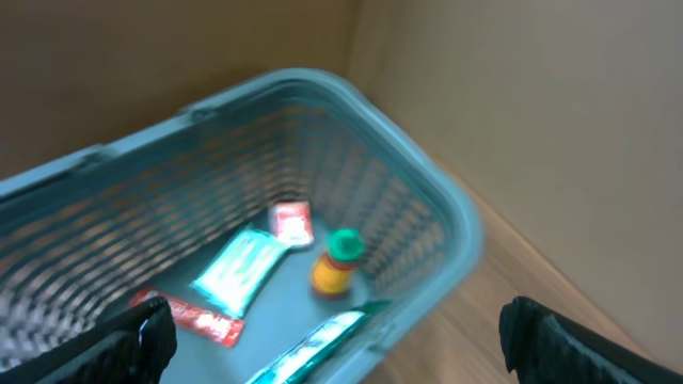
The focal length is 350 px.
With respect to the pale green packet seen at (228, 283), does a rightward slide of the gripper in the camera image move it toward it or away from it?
away from it

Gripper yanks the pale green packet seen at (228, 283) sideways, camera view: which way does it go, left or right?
right

